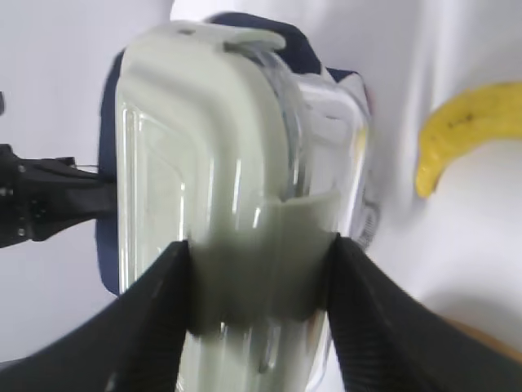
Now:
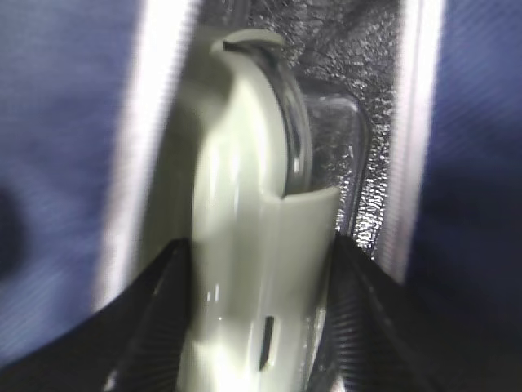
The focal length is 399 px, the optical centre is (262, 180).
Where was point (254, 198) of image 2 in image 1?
moved
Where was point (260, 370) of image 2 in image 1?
moved
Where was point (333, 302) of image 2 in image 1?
on the gripper
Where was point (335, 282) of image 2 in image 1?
on the gripper
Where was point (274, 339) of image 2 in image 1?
moved
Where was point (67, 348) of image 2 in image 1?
on the gripper
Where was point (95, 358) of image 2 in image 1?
on the gripper
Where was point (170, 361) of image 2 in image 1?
on the gripper
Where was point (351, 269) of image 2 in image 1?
on the gripper
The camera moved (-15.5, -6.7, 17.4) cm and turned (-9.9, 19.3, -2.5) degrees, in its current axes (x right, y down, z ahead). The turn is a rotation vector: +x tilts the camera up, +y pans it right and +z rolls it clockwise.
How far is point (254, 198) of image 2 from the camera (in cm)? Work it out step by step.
In image 1: it moved, so can't triangulate
Estimated depth: about 9.1 cm
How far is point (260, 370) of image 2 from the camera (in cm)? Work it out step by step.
In image 1: it moved, so can't triangulate
Estimated depth: about 10.2 cm
